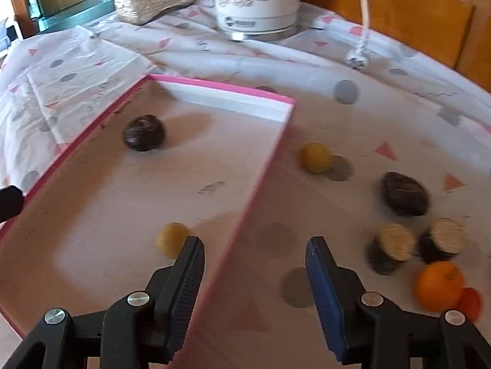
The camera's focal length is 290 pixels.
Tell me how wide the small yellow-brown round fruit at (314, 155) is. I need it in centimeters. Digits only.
2.8
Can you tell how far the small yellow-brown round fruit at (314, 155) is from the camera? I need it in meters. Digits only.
0.249
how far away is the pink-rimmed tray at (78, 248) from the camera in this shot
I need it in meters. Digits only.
0.202
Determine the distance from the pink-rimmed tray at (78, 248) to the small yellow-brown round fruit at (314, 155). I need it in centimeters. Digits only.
21.8
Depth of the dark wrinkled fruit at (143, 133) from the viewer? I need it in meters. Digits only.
0.261
